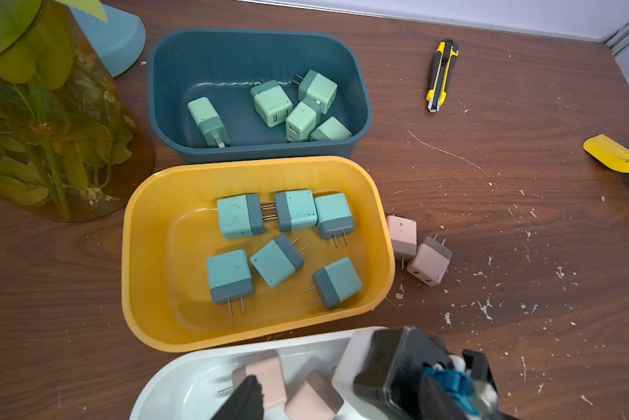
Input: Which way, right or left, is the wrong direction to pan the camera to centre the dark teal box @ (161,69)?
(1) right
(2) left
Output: (1) right
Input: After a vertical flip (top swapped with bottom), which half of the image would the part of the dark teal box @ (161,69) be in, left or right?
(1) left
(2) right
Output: (1) left
